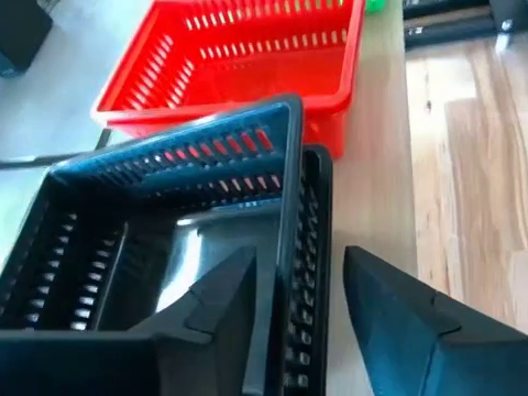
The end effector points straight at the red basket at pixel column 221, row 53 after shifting 5 centimeters to the left and 7 centimeters up.
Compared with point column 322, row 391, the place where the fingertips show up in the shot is higher.
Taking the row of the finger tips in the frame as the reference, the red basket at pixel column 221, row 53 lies above it.
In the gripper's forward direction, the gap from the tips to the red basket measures 21 centimeters.
